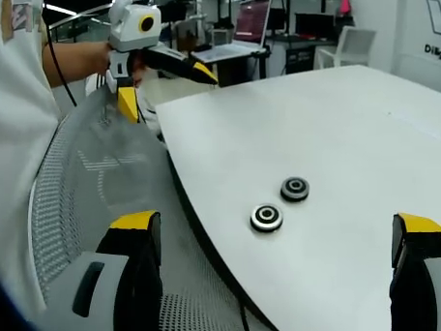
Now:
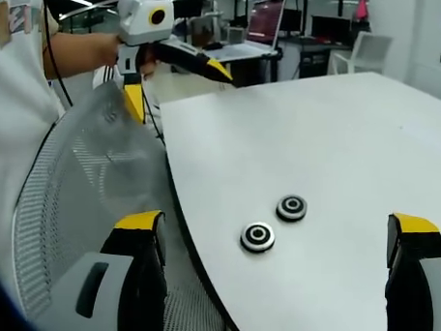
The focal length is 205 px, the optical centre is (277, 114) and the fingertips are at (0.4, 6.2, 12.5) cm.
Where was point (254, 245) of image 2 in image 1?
[264, 224]
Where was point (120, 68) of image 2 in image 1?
[113, 72]
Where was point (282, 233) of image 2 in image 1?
[288, 213]
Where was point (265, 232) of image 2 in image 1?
[273, 212]
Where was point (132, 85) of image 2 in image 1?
[125, 88]
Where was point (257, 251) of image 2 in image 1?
[267, 230]
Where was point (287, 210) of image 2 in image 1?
[291, 190]
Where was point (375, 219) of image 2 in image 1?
[374, 198]
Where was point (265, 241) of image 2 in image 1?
[274, 221]
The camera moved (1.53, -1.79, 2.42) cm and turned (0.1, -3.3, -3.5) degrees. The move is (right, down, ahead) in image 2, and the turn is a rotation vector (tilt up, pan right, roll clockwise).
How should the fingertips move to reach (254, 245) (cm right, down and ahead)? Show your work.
In image 1: (264, 224)
Lens distortion: too large to triangulate
Depth ≈ 20.7 cm
Right of the camera ≈ -2.7 cm
Down from the camera ≈ 15.6 cm
From the fingertips = (right, down, depth) − fingertips = (-2.7, 15.6, 20.7) − (0.4, 6.2, 12.5) = (-3.1, 9.4, 8.2) cm
Would closing now pinch that exact spot? no
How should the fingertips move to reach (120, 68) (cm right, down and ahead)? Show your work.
In image 1: (113, 72)
Lens distortion: too large to triangulate
Depth ≈ 21.1 cm
Right of the camera ≈ -21.2 cm
Down from the camera ≈ -6.2 cm
From the fingertips = (right, down, depth) − fingertips = (-21.2, -6.2, 21.1) − (0.4, 6.2, 12.5) = (-21.6, -12.4, 8.6) cm
Would closing now pinch that exact spot? no
